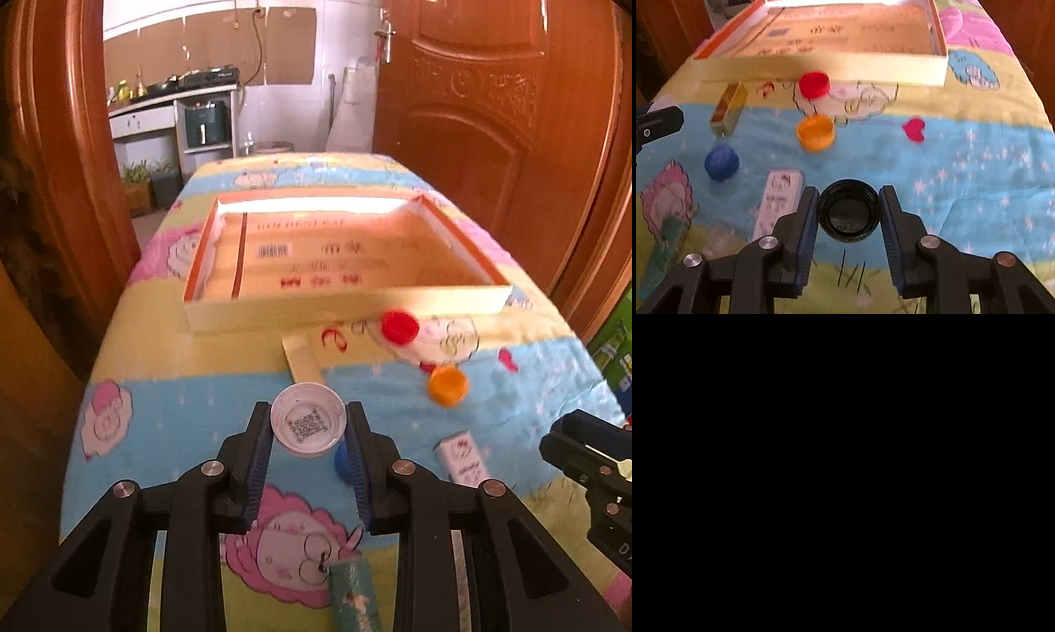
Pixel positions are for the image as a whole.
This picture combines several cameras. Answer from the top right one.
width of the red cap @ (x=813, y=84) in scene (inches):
1.2
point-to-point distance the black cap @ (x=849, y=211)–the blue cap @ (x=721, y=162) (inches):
5.0
